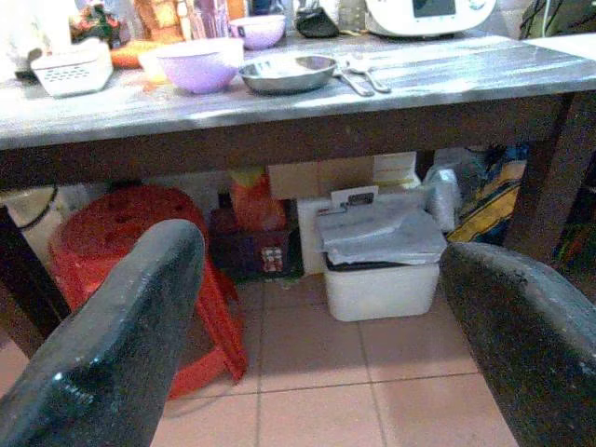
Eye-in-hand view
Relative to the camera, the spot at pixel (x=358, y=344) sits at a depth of 1053 millimetres.
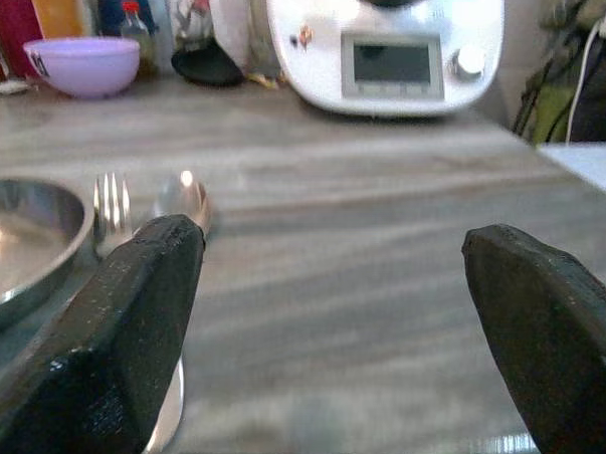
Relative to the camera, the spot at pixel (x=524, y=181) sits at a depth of 369 millimetres.
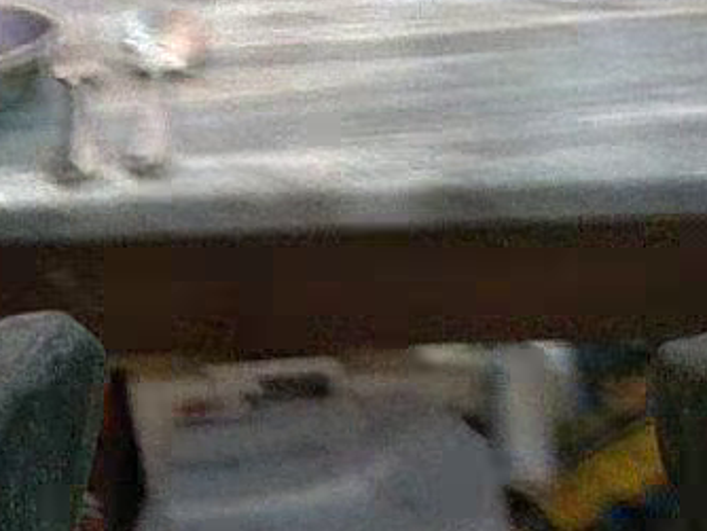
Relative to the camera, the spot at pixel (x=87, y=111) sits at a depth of 408 millimetres.
